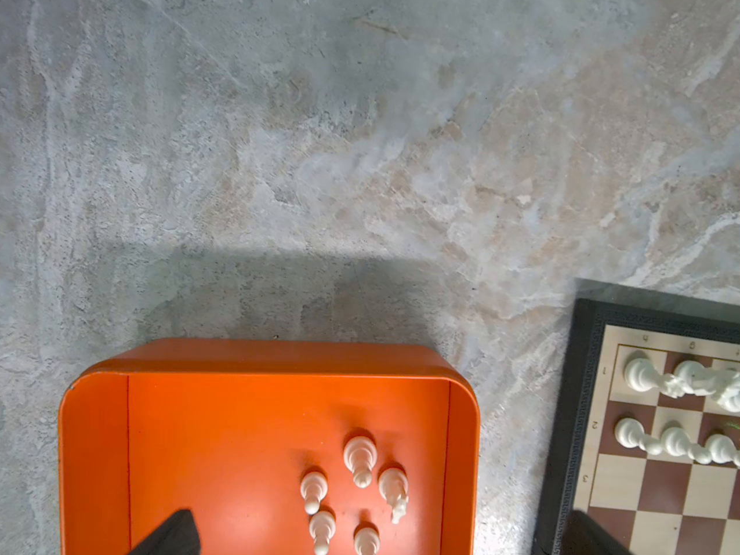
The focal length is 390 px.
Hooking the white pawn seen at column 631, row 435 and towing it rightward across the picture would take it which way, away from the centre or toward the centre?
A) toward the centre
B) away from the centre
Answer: B
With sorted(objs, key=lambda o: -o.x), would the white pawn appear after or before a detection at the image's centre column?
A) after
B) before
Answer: B
